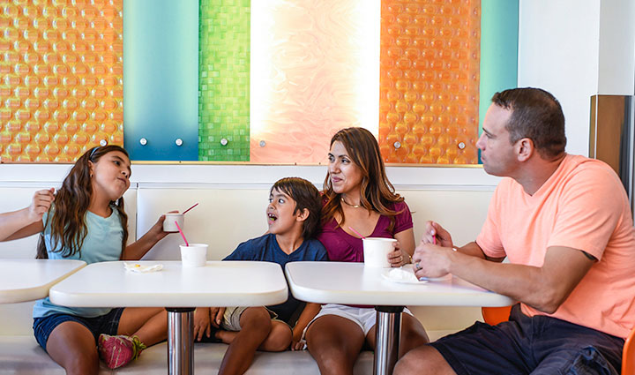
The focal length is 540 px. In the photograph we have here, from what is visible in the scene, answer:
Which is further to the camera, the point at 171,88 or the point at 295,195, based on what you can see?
the point at 171,88

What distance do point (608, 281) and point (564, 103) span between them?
1.24 m

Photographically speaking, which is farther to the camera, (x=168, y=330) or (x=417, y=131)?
(x=417, y=131)

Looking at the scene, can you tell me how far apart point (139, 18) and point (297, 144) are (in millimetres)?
1044

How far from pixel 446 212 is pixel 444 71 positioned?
2.77ft

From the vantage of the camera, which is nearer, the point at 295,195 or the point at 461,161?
the point at 295,195

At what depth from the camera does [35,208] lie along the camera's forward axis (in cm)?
188

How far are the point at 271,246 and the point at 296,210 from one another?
0.19 m

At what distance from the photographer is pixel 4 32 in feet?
8.84

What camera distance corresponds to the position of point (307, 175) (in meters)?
2.63

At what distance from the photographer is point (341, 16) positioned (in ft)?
9.50

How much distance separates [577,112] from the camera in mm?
2441

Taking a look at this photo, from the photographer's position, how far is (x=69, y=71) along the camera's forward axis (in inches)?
108

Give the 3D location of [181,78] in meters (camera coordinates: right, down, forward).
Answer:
(-0.72, -0.57, 2.84)

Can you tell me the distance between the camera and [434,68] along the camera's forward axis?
294 cm

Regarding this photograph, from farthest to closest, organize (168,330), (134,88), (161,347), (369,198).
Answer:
(134,88)
(369,198)
(161,347)
(168,330)

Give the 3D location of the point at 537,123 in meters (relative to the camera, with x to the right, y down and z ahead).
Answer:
(0.64, -0.19, 1.58)

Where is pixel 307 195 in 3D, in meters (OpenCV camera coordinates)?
(-0.04, 0.03, 2.27)

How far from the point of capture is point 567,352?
1.45 meters

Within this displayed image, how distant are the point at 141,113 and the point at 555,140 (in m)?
2.05

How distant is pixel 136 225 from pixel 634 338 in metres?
1.96

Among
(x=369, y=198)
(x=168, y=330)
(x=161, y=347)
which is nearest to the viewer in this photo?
(x=168, y=330)

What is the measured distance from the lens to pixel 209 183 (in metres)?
2.52
